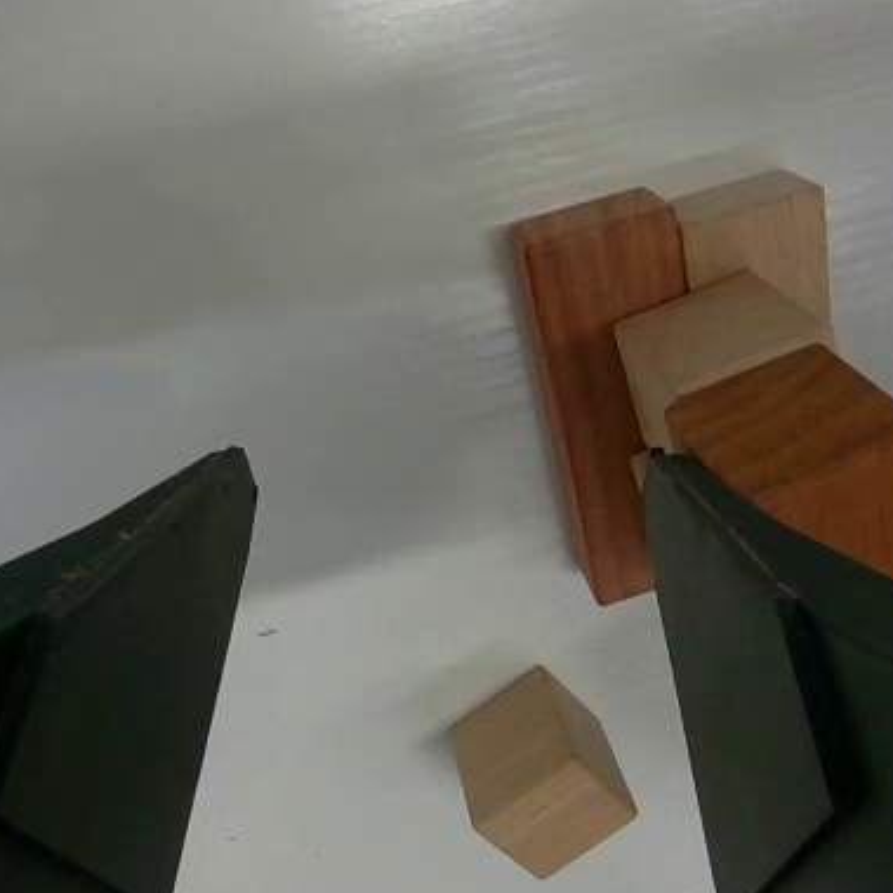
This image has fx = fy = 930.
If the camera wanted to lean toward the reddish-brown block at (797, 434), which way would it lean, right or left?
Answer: Right
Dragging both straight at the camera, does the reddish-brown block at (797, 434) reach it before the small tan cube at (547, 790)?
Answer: Yes
